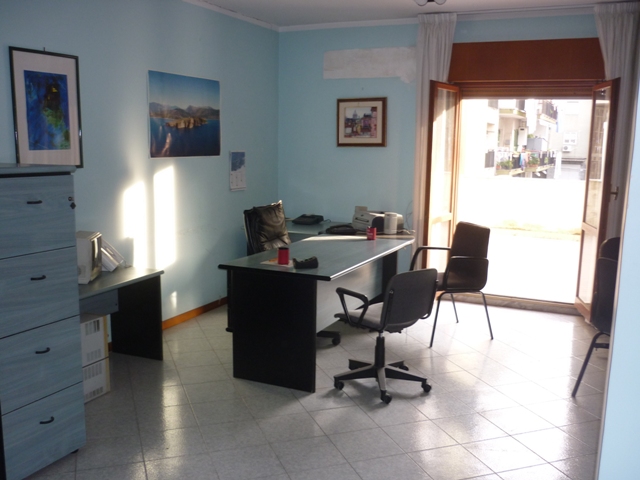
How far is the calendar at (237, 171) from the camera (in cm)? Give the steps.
Edges: (237, 151), (238, 190)
True size across the line of sight: about 36.3 cm
Size in the image = sqrt((238 - 237)^2 + (190 - 151)^2) = 39 px
Focal length: about 610 px
Depth = focal length * true size / size in the image = 610 * 36.3 / 39 = 567.8 cm
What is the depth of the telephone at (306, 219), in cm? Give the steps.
Edges: (292, 219), (323, 219)
True size across the line of sight: about 30.5 cm
Size in the image = 323 - 292 = 31 px
Depth = focal length * true size / size in the image = 610 * 30.5 / 31 = 600.2 cm
